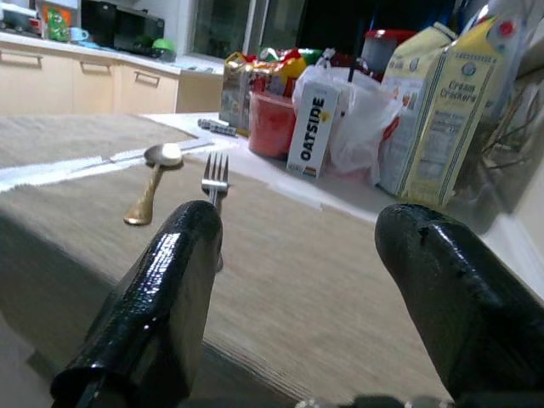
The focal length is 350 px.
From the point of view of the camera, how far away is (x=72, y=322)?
0.706 feet

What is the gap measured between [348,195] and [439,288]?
13.74 inches

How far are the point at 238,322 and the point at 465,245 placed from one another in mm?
130

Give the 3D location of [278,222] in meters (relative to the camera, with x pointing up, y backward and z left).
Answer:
(-0.019, -0.300, -0.006)

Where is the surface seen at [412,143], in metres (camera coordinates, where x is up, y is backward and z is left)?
(0.070, -0.415, -0.172)

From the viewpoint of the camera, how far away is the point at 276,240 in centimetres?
26.9

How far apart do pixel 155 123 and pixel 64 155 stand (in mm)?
227

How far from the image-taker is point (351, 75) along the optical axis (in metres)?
0.458

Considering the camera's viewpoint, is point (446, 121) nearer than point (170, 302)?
No

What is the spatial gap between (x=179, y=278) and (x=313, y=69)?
0.428 metres

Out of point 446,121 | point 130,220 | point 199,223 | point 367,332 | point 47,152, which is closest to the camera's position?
point 199,223

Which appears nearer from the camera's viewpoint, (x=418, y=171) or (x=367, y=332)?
(x=367, y=332)

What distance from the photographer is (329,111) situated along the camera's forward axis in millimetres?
420

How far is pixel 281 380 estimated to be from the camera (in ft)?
0.485

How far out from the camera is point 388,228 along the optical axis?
98 mm

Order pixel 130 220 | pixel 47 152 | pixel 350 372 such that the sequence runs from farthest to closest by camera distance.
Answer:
pixel 47 152, pixel 130 220, pixel 350 372

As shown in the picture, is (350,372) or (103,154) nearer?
(350,372)

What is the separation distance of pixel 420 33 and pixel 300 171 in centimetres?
27.0

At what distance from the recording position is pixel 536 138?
371 mm

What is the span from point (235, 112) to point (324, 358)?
0.530m

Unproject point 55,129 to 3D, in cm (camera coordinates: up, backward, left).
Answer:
(8.7, -41.8, 26.4)

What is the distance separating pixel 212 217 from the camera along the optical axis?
0.301ft

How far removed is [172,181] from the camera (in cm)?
33.7
